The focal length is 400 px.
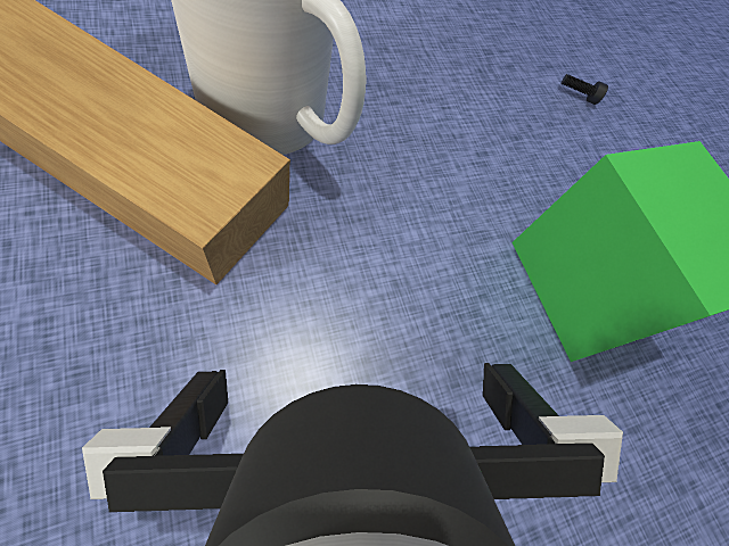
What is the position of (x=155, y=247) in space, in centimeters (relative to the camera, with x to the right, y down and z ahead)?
(-10.3, -1.3, 19.6)

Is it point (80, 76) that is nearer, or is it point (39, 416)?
point (39, 416)

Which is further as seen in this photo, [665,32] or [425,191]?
[665,32]

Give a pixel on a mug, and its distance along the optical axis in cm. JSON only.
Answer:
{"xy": [273, 66], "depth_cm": 18.0}

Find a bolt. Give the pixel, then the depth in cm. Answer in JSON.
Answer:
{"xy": [587, 89], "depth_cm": 30.2}

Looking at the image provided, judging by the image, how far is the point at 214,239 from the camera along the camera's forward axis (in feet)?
0.540

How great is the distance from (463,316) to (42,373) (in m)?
0.192

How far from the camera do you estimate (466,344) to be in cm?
20.6

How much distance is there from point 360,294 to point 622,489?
0.156 m

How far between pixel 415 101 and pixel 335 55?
6.6 cm

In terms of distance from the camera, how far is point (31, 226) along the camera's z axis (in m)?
0.189

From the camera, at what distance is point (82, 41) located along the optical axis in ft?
0.631

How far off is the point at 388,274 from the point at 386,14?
0.224 metres

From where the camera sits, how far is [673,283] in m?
0.153

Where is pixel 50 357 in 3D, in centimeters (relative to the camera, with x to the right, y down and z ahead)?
(-13.2, 3.6, 16.7)

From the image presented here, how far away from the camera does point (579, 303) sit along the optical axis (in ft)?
0.653

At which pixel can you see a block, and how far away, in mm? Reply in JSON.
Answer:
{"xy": [134, 142], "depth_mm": 174}

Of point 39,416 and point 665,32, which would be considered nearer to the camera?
point 39,416

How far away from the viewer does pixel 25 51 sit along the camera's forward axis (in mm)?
184

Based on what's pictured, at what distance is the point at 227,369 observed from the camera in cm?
17.9
